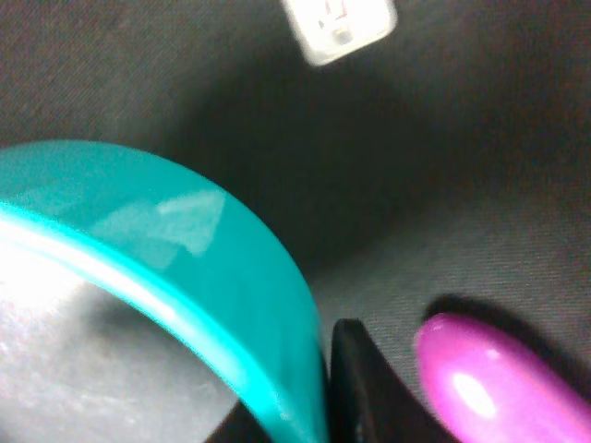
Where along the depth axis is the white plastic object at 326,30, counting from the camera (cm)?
Roughly 23.3 cm
